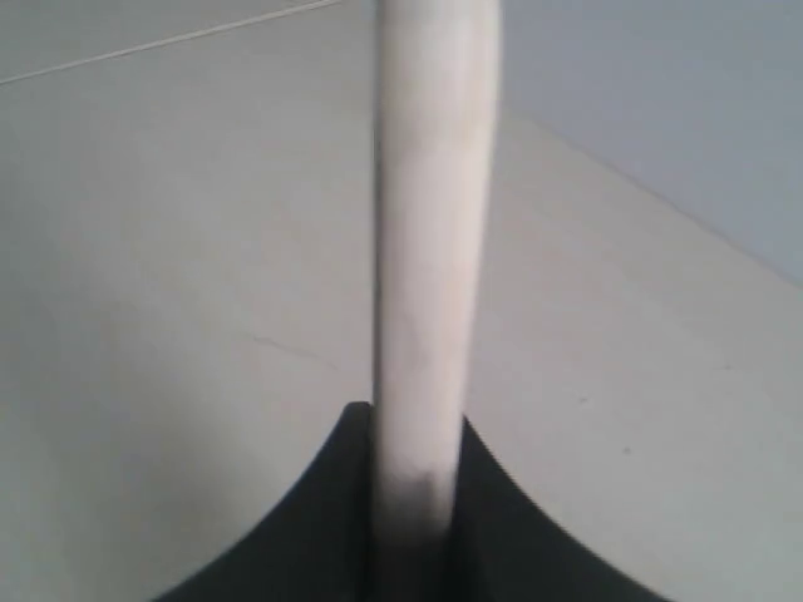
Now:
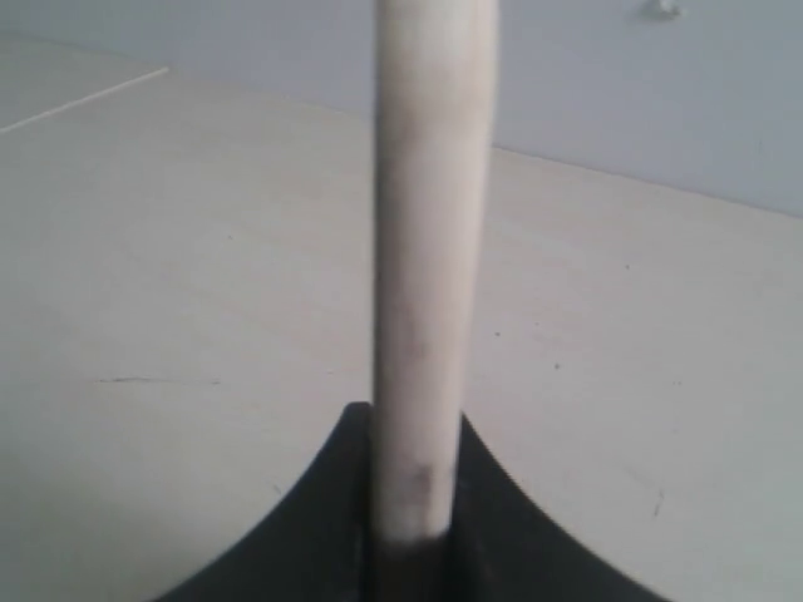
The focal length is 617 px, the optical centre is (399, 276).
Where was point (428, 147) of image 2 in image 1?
moved
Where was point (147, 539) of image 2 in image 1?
[257, 500]
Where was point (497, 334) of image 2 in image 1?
[577, 402]
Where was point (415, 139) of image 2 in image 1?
moved
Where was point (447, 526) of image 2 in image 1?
moved
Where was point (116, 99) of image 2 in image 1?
[293, 25]
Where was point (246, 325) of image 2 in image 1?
[364, 323]
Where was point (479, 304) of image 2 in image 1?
[570, 365]
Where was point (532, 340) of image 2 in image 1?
[606, 418]
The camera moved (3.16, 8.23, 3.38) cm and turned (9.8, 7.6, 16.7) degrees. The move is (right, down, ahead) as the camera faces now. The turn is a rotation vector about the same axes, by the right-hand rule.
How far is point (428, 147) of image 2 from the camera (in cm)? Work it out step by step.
In image 1: it moved, so can't triangulate
Depth ≈ 6.2 cm
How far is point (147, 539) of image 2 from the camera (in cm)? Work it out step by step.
In image 1: (257, 500)
Lens distortion: small
Corrected for the turn = (257, 500) rotated by (-9.8, -7.6, -16.7) degrees = (249, 688)
Shift in y = 688 - 539 = 149 px
Pixels from centre = 688 - 276 = 412 px
Depth = (focal length × move down - pixels from centre × move ahead) / shift = (617 × 8.23 - 412 × 3.38) / 149 = (5077.91 - 1392.56) / 149 = 3685.35 / 149 = 24.7 cm
